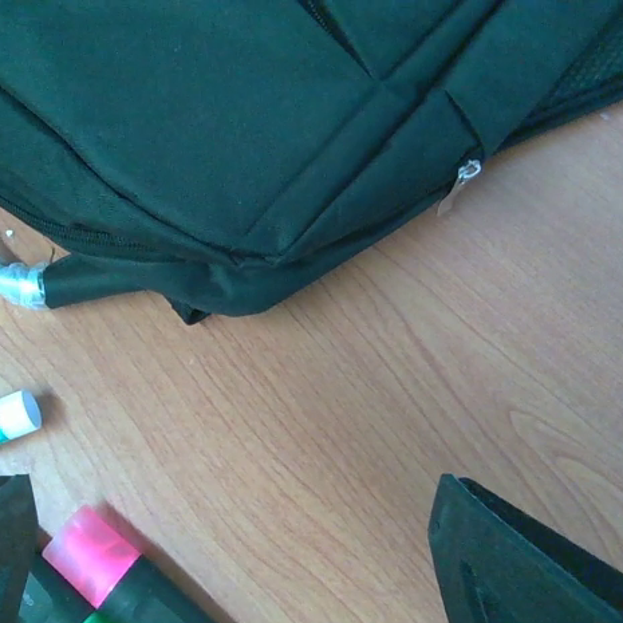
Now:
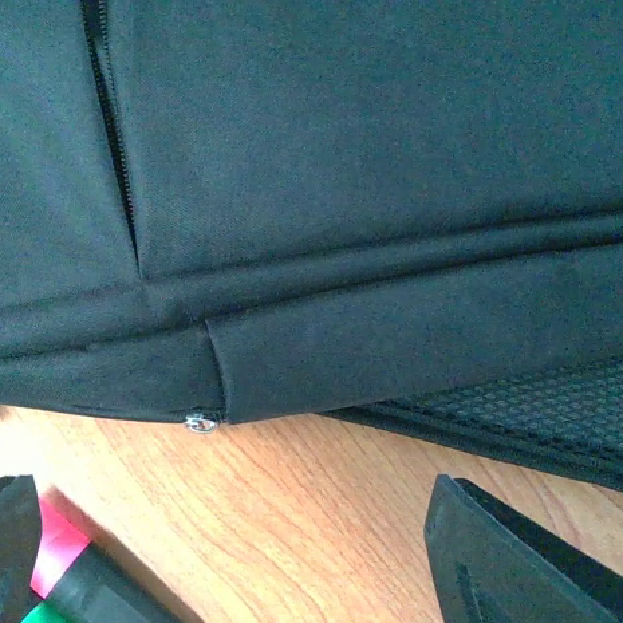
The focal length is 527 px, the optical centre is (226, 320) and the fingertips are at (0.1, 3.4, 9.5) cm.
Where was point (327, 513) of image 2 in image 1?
[371, 531]
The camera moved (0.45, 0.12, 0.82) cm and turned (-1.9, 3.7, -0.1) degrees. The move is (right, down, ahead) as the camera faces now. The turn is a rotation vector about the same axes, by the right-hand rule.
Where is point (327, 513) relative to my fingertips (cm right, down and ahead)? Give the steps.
Match in image 1: (371, 531)
Lens distortion: small
Corrected for the turn = (371, 531) rotated by (1.9, -3.7, 0.1) degrees = (333, 508)
Parallax in x = 333 − 327 = 6 px, too small to triangulate
Depth ≈ 21.9 cm
Right of the camera = (x − centre x) × depth / focal length = (327 − 226) × 21.9 / 527 = 4.2 cm
Down from the camera = (y − centre y) × depth / focal length = (513 − 320) × 21.9 / 527 = 8.0 cm
From the fingertips = (right, down, depth) − fingertips = (4.2, 8.0, 21.9) − (0.1, 3.4, 9.5) = (4.1, 4.6, 12.4) cm
Between the fingers? no
